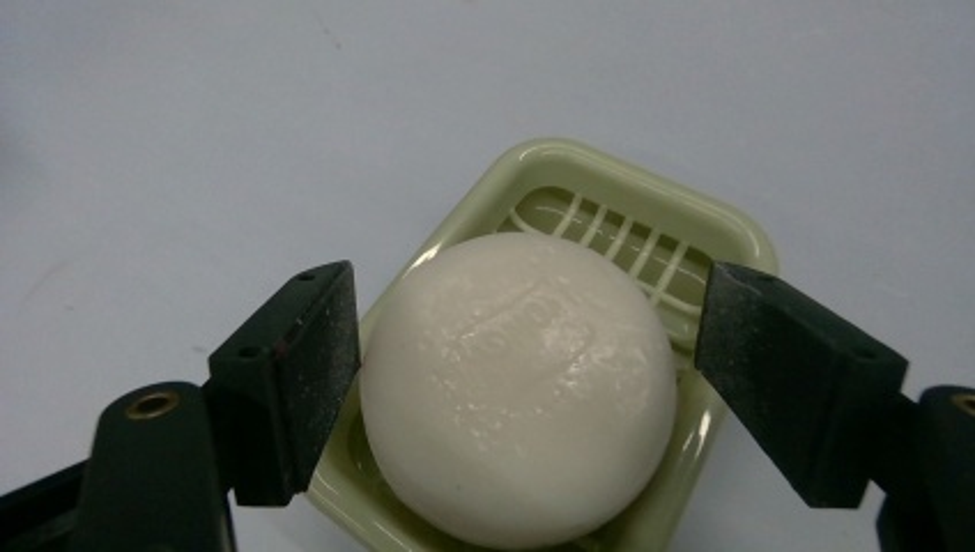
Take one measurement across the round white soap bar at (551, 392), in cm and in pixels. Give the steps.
True span ≈ 6.0 cm
Endpoints: (362, 392), (674, 392)
Apparent span = 674 - 362 = 312 px
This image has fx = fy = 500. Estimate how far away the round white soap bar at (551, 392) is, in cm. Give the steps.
Depth = focal length * true span / apparent span = 500 * 6.0 / 312 = 9.6 cm
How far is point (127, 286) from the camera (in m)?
0.175
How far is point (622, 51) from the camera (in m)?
0.223
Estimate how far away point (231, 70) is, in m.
0.232
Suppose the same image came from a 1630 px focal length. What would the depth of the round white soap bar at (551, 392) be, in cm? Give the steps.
Depth = focal length * true span / apparent span = 1630 * 6.0 / 312 = 31.3 cm
